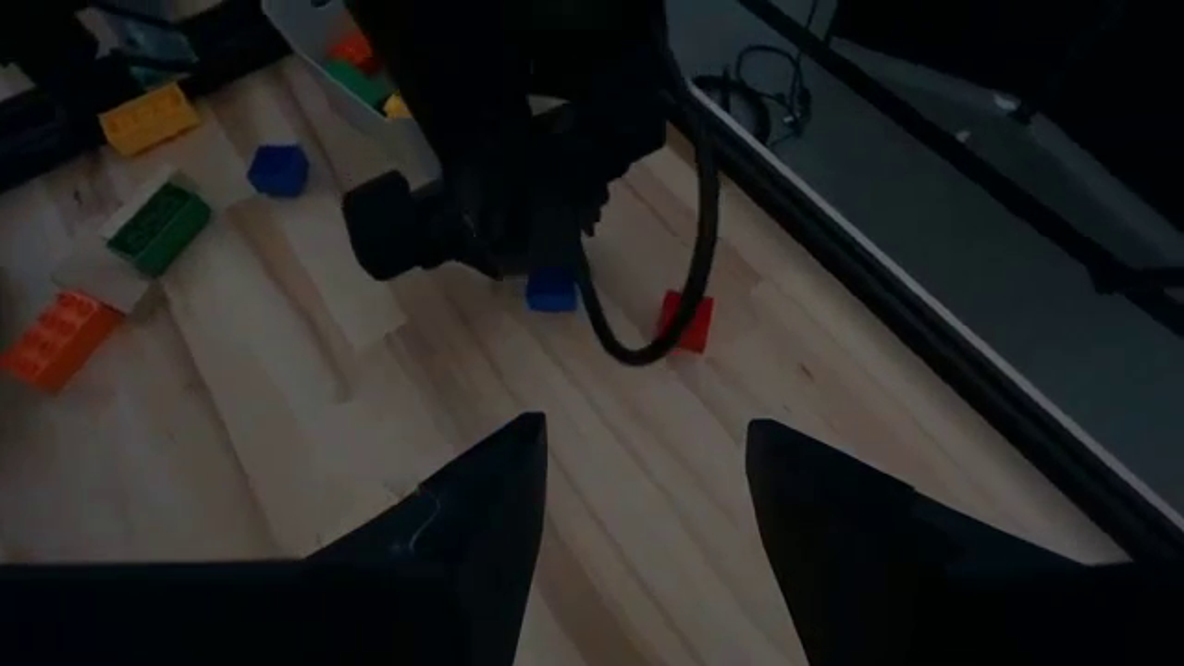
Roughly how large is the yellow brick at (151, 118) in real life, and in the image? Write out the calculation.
True size: about 6.7 cm
Edge pixels: (107, 139), (188, 102)
Apparent size = sqrt((188 - 107)^2 + (139 - 102)^2) = 89 px
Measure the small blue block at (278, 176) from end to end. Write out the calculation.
True size: about 3.8 cm
Edge pixels: (278, 147), (278, 197)
Apparent size = 197 - 147 = 50 px
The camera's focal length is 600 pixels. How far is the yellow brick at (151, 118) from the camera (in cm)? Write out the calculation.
Depth = focal length * true size / apparent size = 600 * 6.7 / 89 = 45.2 cm
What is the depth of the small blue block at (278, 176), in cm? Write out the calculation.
Depth = focal length * true size / apparent size = 600 * 3.8 / 50 = 45.6 cm
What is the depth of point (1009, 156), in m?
1.482
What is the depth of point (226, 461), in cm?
37.6
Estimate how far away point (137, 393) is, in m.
0.399
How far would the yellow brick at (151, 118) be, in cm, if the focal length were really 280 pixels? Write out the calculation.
Depth = focal length * true size / apparent size = 280 * 6.7 / 89 = 21.1 cm
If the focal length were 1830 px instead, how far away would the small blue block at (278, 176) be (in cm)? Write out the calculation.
Depth = focal length * true size / apparent size = 1830 * 3.8 / 50 = 139.1 cm
